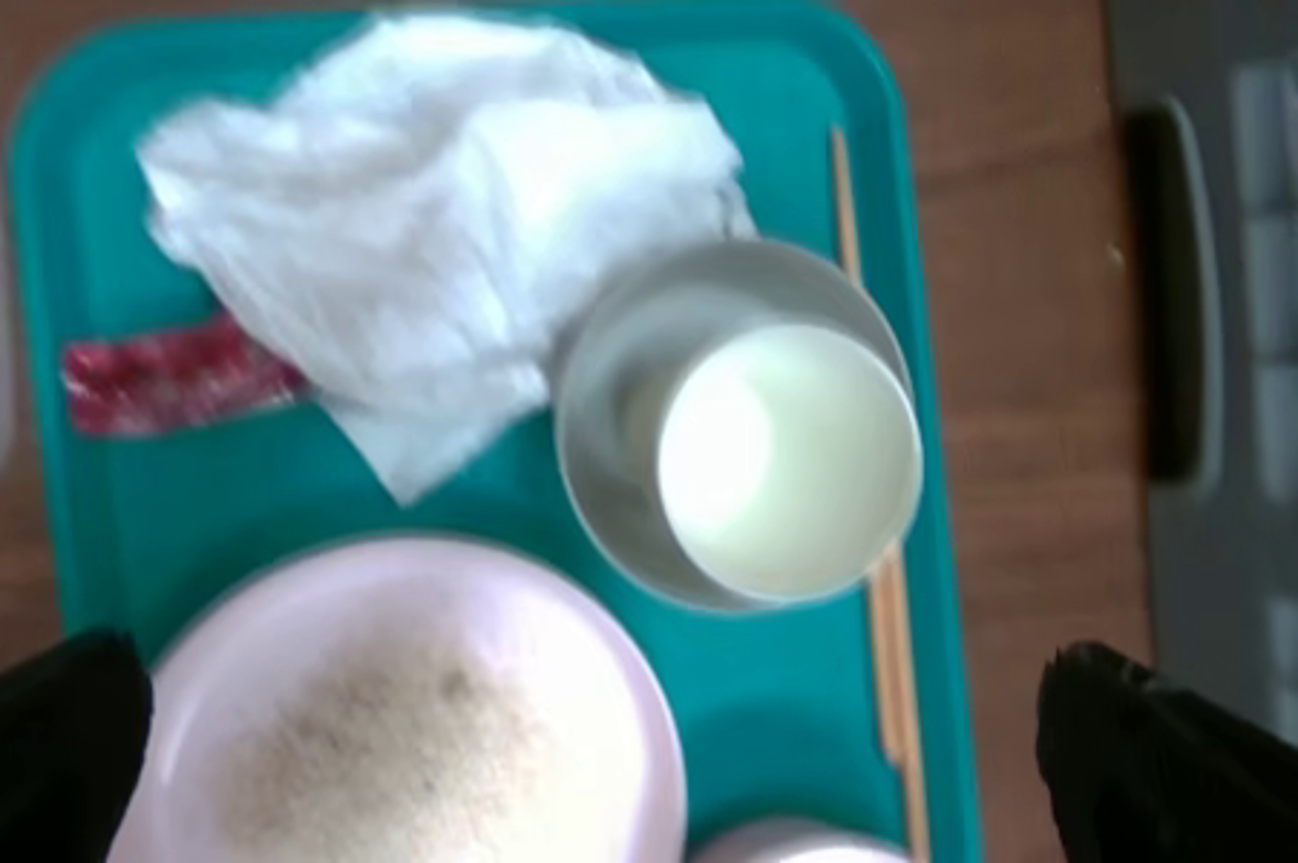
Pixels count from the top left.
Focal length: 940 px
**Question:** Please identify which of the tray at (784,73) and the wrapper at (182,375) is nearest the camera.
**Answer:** The wrapper.

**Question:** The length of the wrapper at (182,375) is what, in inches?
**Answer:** Roughly 2.6 inches.

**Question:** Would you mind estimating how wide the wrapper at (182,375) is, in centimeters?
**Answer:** Roughly 2.9 centimeters.

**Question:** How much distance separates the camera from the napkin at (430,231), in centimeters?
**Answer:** Roughly 31.3 centimeters.

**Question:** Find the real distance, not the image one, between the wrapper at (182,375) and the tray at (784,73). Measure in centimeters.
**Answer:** Roughly 23.4 centimeters.

